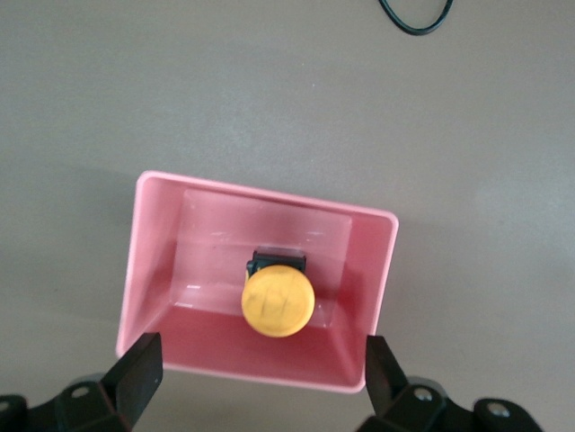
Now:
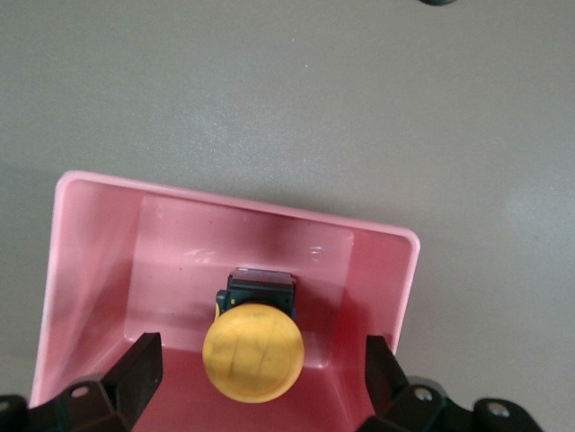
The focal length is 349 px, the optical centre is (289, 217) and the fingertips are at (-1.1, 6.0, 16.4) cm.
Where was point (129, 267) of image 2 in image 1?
[174, 246]
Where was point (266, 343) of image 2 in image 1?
[287, 292]
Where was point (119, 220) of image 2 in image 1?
[169, 209]
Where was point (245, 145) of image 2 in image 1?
[265, 148]
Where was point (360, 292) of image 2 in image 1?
[356, 265]
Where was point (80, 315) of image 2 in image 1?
[145, 282]
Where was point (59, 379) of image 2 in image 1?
[130, 333]
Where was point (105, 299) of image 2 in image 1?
[159, 271]
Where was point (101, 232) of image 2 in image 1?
[159, 218]
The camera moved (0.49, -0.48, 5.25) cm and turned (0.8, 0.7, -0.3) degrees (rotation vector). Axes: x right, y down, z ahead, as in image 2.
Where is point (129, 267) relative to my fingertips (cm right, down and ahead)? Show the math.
Same point in image 1: (174, 246)
Lens distortion: small
Without the rotation = (174, 246) rotated by (-0.8, -0.7, 0.3) degrees = (169, 250)
Parallax in x = 169 − 129 = 40 px
Pixels from centre = 169 − 289 = -120 px
Depth = (focal length × move right − pixels from centre × move ahead) ÷ parallax = (349 × 0.49 − (-120) × 5.25) ÷ 40 = (171.01 − (-630)) ÷ 40 = 801.01 ÷ 40 = 20.0 cm
Right of the camera = (x − centre x) × depth ÷ focal length = (129 − 289) × 20.0 ÷ 349 = -9.2 cm
Down from the camera = (y − centre y) × depth ÷ focal length = (267 − 217) × 20.0 ÷ 349 = 2.9 cm
Offset = (right, down, depth) − fingertips = (-9.2, 2.9, 20.0) − (-1.1, 6.0, 16.4) = (-8.1, -3.1, 3.6) cm
Between the fingers? no
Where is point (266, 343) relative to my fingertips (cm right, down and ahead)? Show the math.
Same point in image 1: (287, 292)
Lens distortion: small
Without the rotation = (287, 292) rotated by (-0.8, -0.7, 0.3) degrees = (282, 297)
Parallax in y = 297 − 343 = -46 px
Pixels from centre = 297 − 217 = 80 px
Depth = (focal length × move down − pixels from centre × move ahead) ÷ parallax = (349 × (-0.48) − 80 × 5.25) ÷ (-46) = (-167.52 − 420) ÷ (-46) = -587.52 ÷ (-46) = 12.8 cm
Right of the camera = (x − centre x) × depth ÷ focal length = (266 − 289) × 12.8 ÷ 349 = -0.8 cm
Down from the camera = (y − centre y) × depth ÷ focal length = (343 − 217) × 12.8 ÷ 349 = 4.6 cm
Offset = (right, down, depth) − fingertips = (-0.8, 4.6, 12.8) − (-1.1, 6.0, 16.4) = (0.3, -1.4, -3.6) cm
Between the fingers? maybe
